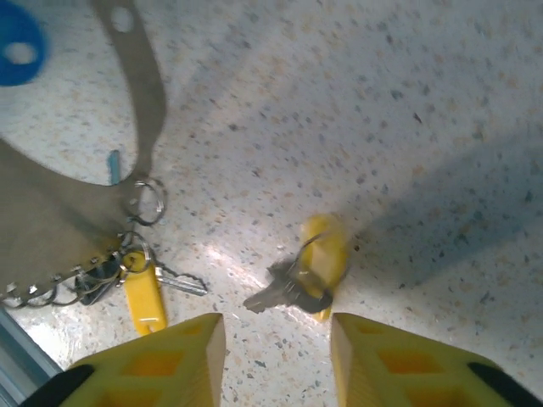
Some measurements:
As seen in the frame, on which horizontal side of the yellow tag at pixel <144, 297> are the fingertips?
right
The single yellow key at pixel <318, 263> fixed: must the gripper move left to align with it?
no
